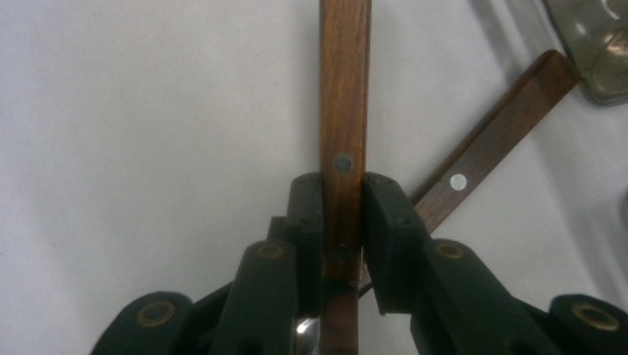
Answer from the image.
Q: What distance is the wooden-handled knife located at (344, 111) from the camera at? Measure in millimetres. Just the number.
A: 86
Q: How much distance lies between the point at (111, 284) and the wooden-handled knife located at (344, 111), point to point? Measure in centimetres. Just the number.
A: 10.5
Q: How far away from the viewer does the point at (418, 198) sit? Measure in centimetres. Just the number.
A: 11.3
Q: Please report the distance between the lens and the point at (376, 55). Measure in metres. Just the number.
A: 0.122
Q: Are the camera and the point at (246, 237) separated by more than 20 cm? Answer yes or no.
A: No.
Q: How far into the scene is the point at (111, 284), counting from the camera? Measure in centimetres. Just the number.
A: 11.7
